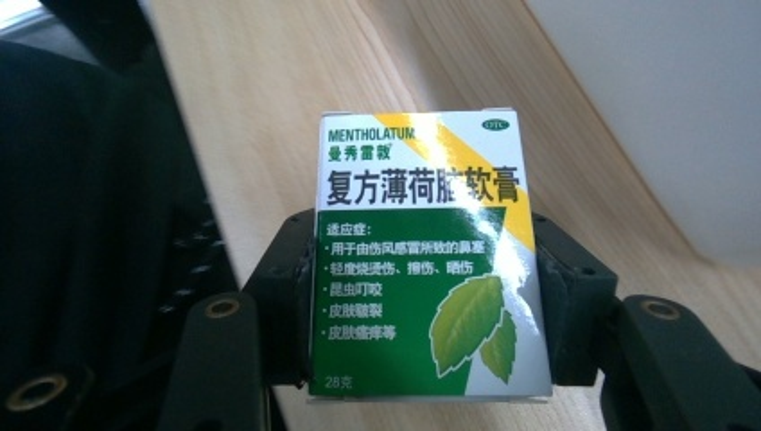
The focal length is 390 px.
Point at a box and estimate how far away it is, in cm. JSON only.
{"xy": [429, 331], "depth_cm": 8.1}
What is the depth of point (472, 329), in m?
0.081
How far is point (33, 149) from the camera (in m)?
0.173
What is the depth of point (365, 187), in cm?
9.2
